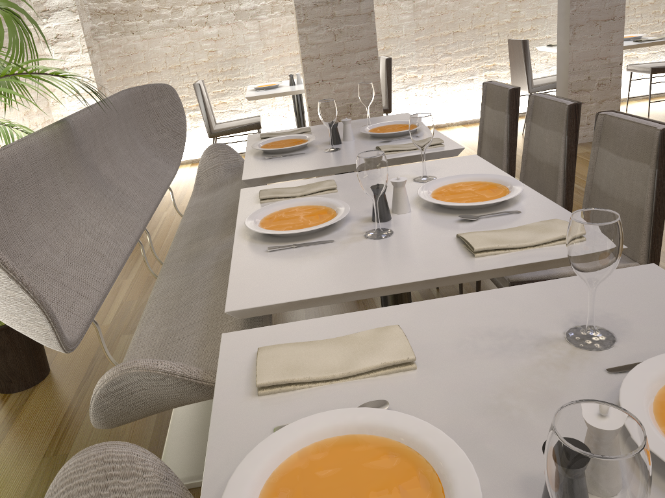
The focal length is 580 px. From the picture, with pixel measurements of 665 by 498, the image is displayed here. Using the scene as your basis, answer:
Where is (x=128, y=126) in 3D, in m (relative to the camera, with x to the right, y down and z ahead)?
(-1.08, -0.52, 3.05)

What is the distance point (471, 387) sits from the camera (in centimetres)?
92

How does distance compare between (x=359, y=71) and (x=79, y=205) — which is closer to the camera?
(x=79, y=205)

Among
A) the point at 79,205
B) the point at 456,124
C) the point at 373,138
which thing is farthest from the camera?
the point at 456,124

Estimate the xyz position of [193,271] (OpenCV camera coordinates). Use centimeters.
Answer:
(-55, 18, 228)

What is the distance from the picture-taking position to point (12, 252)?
62.2 inches

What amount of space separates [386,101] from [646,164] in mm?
3819

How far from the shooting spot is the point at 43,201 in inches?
72.8

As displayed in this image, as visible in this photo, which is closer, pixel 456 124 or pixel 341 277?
pixel 341 277

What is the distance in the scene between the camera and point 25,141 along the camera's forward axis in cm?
180

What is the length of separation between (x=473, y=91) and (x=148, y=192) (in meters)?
4.63

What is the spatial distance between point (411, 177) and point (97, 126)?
4.63 ft

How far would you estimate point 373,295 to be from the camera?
132cm

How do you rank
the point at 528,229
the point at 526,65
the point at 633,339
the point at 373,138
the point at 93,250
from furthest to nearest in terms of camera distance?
1. the point at 526,65
2. the point at 373,138
3. the point at 93,250
4. the point at 528,229
5. the point at 633,339

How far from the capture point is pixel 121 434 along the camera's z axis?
2106 mm

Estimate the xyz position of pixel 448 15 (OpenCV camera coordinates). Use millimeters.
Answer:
(1232, -2224, 6113)

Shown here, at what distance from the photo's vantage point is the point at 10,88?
2337 millimetres

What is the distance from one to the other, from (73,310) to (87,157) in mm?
928

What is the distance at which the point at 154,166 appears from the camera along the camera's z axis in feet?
10.1

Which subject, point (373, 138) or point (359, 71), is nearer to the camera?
point (373, 138)

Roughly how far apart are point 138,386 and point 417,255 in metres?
0.72

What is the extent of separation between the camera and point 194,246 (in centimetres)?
258

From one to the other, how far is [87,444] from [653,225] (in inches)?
81.8
